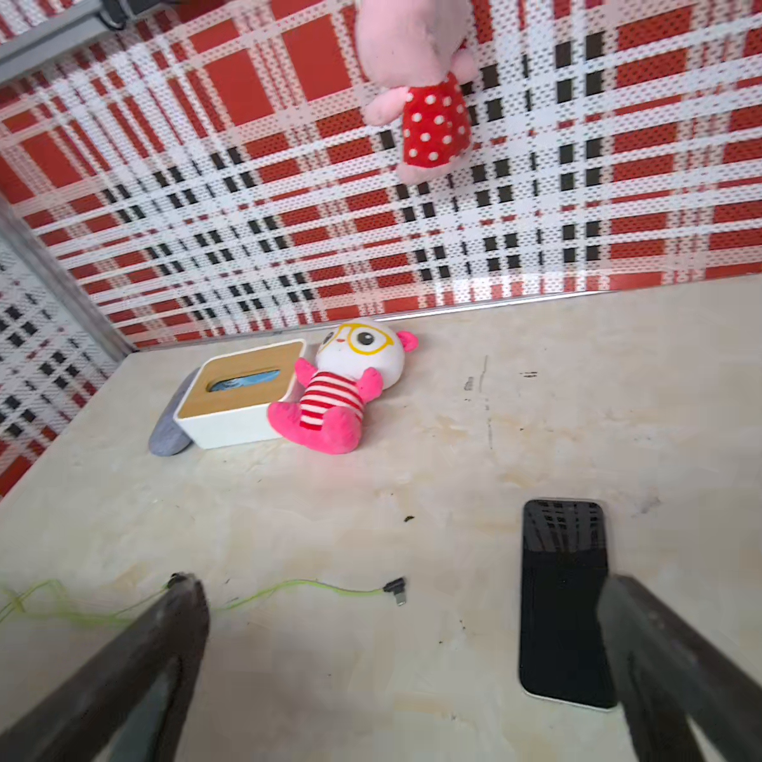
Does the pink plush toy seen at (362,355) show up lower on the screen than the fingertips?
no

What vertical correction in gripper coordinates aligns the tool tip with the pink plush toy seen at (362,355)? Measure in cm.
down: 12.9

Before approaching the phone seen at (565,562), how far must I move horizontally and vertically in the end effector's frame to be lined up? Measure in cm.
right: 14.0; down: 20.7

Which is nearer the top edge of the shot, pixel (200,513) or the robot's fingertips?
pixel (200,513)

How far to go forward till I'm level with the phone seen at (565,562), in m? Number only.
0.196

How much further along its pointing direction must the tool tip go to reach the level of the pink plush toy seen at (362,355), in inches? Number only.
16.5

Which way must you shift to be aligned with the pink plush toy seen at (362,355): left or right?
left

